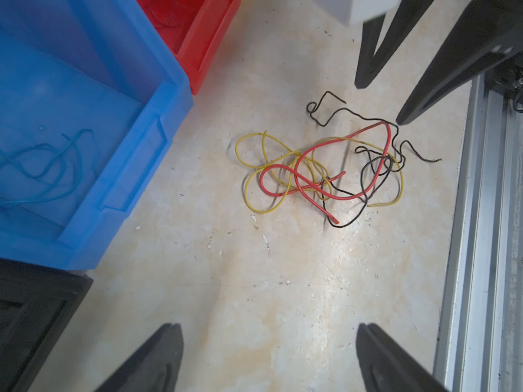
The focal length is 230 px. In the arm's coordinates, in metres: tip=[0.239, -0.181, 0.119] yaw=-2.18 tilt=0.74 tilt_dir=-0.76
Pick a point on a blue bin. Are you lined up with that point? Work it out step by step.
Blue bin: at (55, 66)
Going straight down, the gripper lands at: (246, 295)
Error right in the picture ≈ -0.184 m
Error up in the picture ≈ 0.194 m
Picture right, in the arm's axes = (cos(yaw), sin(yaw)) = (cos(-2.18), sin(-2.18)) = (-0.572, -0.820)
Picture up, in the arm's axes = (-sin(yaw), cos(yaw)) = (0.820, -0.572)
Move = error right × picture right + error up × picture up = -0.184 × (-0.572, -0.820) + 0.194 × (0.820, -0.572) = (0.264, 0.040) m
Goal = tip + move = (0.239, -0.181) + (0.264, 0.040) = (0.503, -0.141) m
Distance to move = √(0.264² + 0.040²) = 0.267 m
Lined up (within 0.02 m)? 0.267 ≥ 0.02, so no
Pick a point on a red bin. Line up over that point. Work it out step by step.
Red bin: at (172, 12)
Going straight down, the gripper lands at: (246, 295)
Error right in the picture ≈ -0.085 m
Error up in the picture ≈ 0.271 m
Picture right, in the arm's axes = (cos(yaw), sin(yaw)) = (cos(-2.18), sin(-2.18)) = (-0.572, -0.820)
Picture up, in the arm's axes = (-sin(yaw), cos(yaw)) = (0.820, -0.572)
Move = error right × picture right + error up × picture up = -0.085 × (-0.572, -0.820) + 0.271 × (0.820, -0.572) = (0.271, -0.085) m
Goal = tip + move = (0.239, -0.181) + (0.271, -0.085) = (0.510, -0.266) m
Distance to move = √(0.271² + (-0.085)²) = 0.284 m
Lined up already (within 0.02 m)? 0.284 ≥ 0.02, so no
